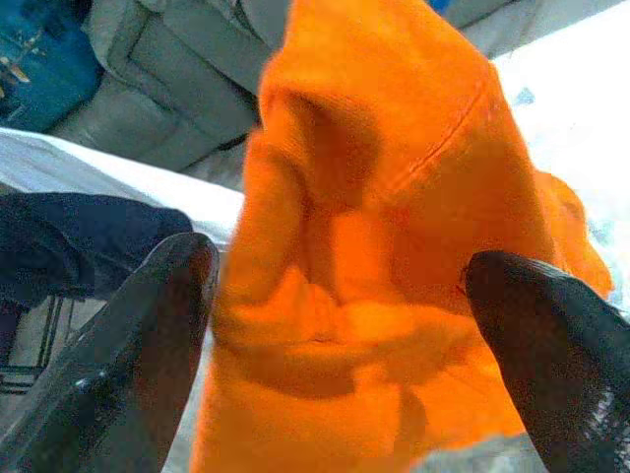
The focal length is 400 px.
Of the point at x=55, y=375 and the orange cloth at pixel x=395, y=245, the lower depth value goes to the point at x=55, y=375.
In the comparison between the point at x=327, y=295 and the point at x=256, y=244, the closer to the camera is the point at x=256, y=244.
The camera is separated from the point at x=222, y=400 by 97 mm.
